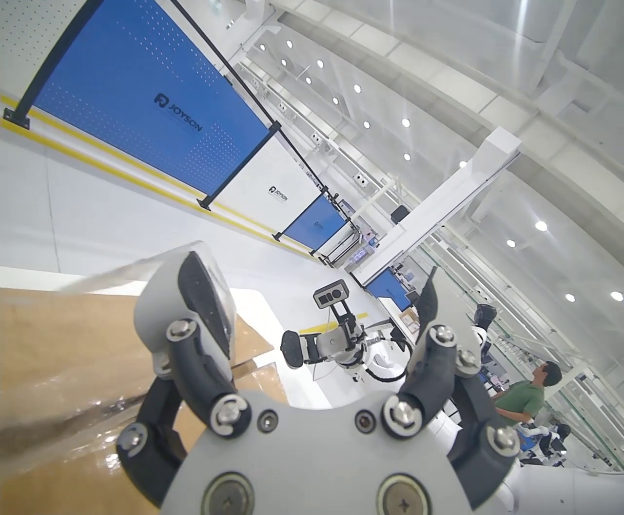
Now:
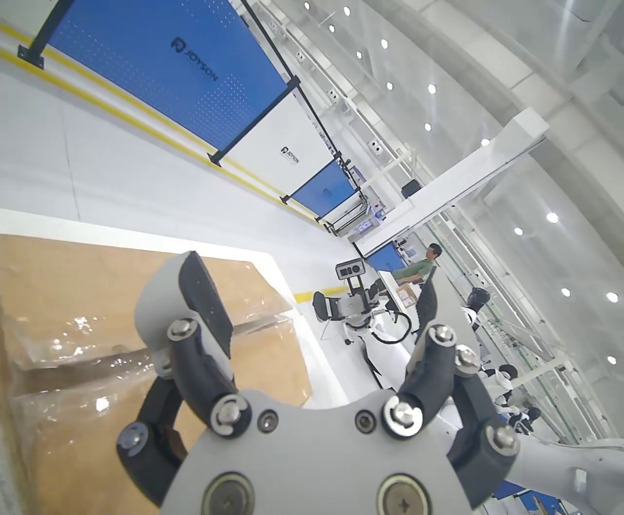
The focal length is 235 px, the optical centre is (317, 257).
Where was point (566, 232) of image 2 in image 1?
[556, 239]
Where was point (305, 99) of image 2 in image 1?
[289, 143]
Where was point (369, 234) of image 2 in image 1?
[365, 263]
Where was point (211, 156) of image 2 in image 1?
[201, 201]
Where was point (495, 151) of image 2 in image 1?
[474, 171]
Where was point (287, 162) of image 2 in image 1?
[276, 200]
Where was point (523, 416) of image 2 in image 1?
[553, 436]
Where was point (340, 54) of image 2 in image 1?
[318, 102]
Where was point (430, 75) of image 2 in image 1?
[403, 111]
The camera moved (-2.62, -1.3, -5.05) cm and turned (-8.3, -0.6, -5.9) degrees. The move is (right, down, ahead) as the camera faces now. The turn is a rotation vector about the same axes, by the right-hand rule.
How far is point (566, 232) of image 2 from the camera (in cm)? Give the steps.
Same point in image 1: (556, 239)
Lens distortion: too large to triangulate
Depth by eye: about 611.0 cm
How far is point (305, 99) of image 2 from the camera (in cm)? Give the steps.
Same point in image 1: (289, 143)
Lens distortion: small
With the camera's turn undone = (289, 143) rotated by (8.3, 0.6, 5.9) degrees = (304, 95)
Shift in y = 95 - 99 = -4 px, too small to triangulate
Depth by eye: about 232.5 cm
